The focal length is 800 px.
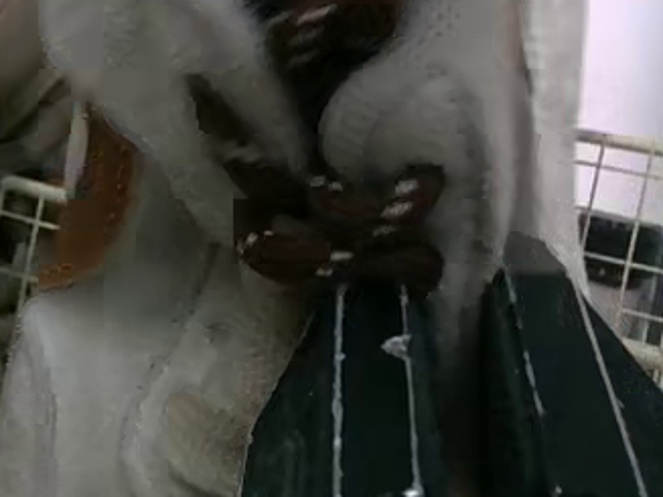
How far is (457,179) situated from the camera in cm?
7.6

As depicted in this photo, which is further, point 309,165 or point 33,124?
point 33,124

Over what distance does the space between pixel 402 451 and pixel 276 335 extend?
0.03 m

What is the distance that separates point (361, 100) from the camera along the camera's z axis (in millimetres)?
73

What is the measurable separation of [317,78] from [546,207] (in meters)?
0.03

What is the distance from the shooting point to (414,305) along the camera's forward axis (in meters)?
0.08

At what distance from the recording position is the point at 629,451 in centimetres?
6.5

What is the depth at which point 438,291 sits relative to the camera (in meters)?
0.08

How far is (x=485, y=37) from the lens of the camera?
0.08 m

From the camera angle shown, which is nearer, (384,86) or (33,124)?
(384,86)

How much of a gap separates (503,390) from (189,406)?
42 mm

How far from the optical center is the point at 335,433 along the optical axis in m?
0.07

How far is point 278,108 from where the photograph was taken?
7.7 cm

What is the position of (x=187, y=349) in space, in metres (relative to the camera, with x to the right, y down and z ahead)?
(-0.018, 0.012, 0.102)

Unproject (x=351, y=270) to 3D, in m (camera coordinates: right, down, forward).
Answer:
(0.002, 0.002, 0.077)

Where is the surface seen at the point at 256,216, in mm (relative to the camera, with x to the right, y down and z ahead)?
(-8, -3, 80)

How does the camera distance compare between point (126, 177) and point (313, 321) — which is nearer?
point (313, 321)

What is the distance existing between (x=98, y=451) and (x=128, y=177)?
1.36 inches

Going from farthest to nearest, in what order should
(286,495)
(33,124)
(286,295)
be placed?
(33,124), (286,295), (286,495)

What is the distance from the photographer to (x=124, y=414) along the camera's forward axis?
10.2 centimetres

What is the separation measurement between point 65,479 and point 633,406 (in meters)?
0.07

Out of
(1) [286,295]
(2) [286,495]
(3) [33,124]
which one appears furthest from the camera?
(3) [33,124]

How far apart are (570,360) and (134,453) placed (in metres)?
0.06
